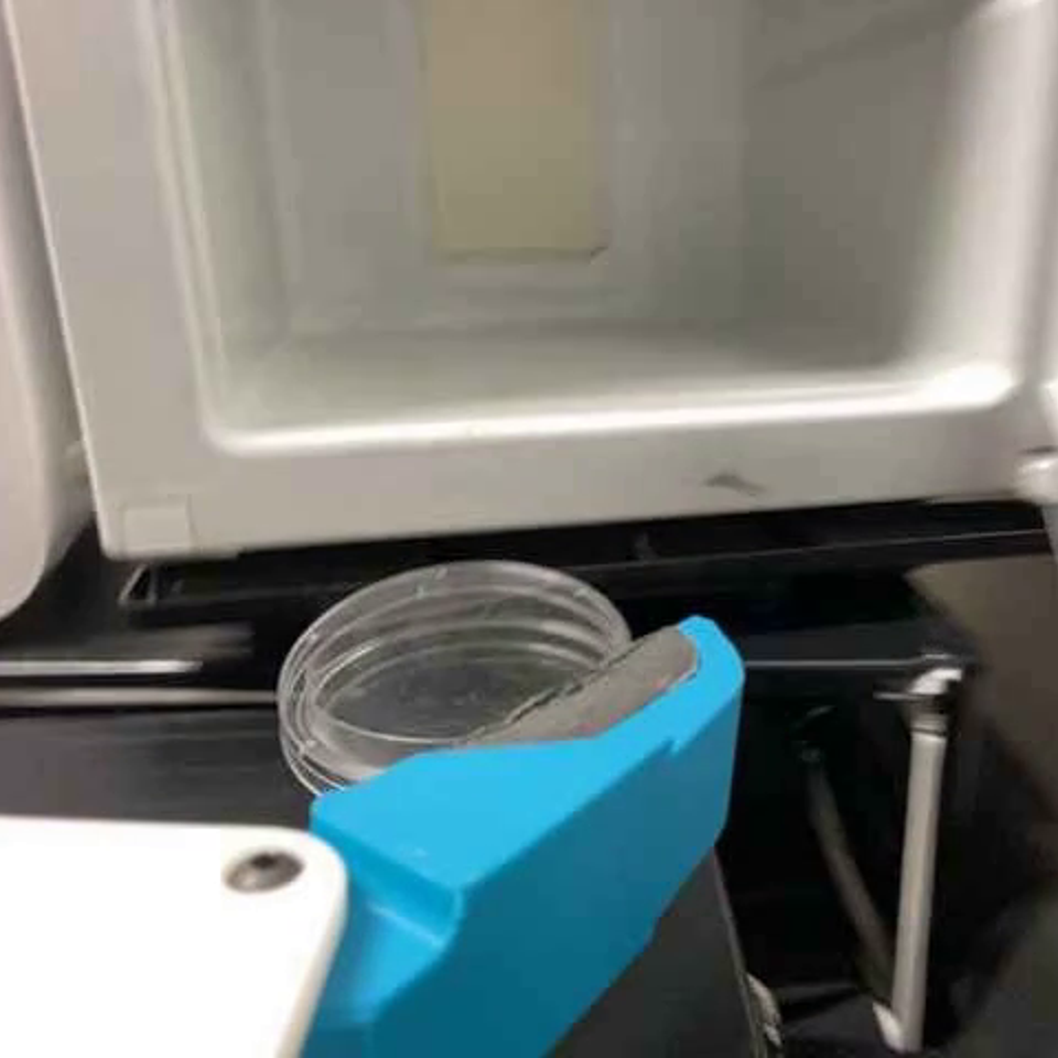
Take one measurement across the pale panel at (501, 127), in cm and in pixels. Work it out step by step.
True span ~ 9.5 cm
Edges: (426, 127), (598, 127)
Span in pixels = 598 - 426 = 172 px
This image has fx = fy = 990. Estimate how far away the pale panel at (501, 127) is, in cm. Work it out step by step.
Depth = focal length * true span / span in pixels = 990 * 9.5 / 172 = 54.7 cm
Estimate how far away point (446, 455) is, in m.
0.31
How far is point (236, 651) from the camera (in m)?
0.34
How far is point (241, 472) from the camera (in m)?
0.30
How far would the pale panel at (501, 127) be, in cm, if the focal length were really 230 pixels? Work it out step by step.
Depth = focal length * true span / span in pixels = 230 * 9.5 / 172 = 12.7 cm
